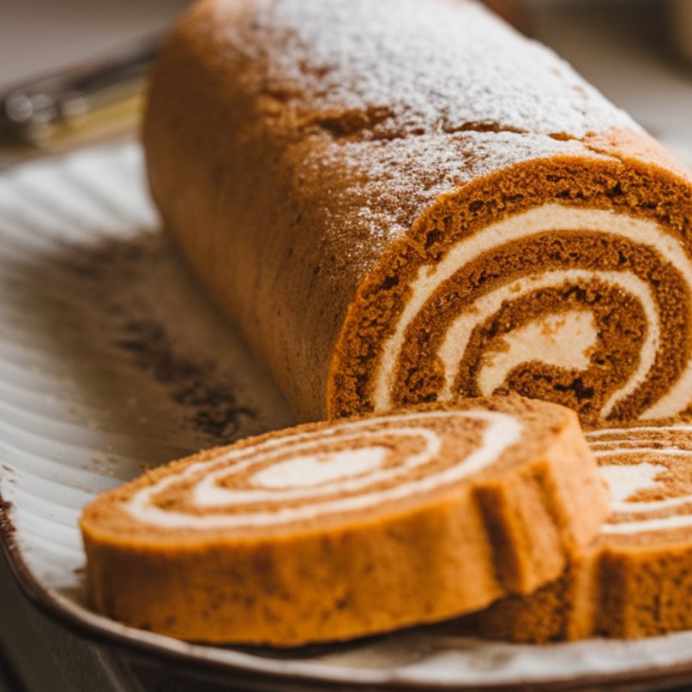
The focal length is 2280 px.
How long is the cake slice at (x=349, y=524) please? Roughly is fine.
around 0.09 meters

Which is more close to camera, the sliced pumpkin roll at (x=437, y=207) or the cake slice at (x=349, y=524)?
The cake slice is nearer the lens.

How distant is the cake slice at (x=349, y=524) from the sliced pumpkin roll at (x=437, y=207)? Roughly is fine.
0.09 meters or so.

